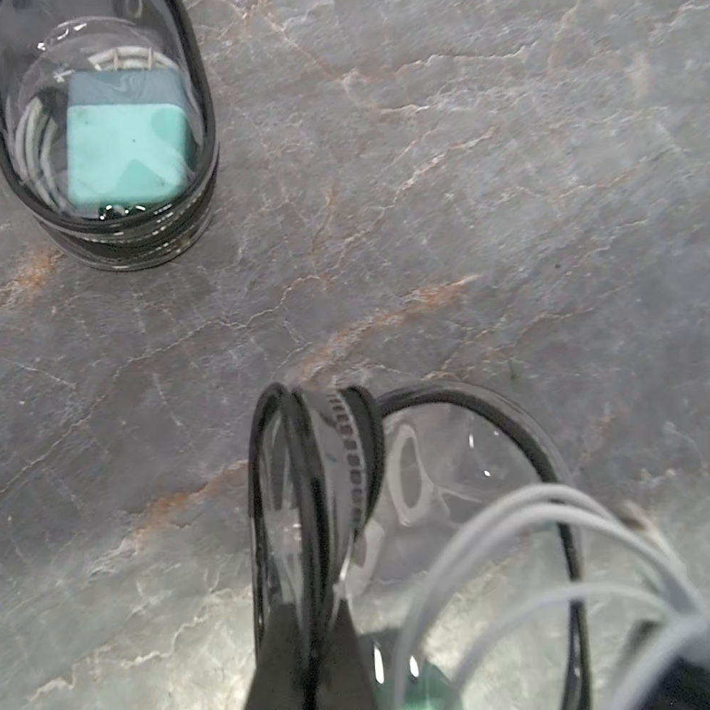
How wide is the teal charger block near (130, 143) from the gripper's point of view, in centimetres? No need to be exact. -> around 4 centimetres
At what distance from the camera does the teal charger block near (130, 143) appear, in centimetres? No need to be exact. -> around 17 centimetres
